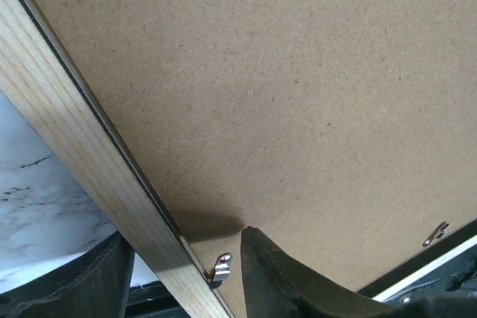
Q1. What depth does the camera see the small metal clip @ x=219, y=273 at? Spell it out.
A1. seventeen centimetres

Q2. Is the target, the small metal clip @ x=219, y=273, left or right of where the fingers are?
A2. right

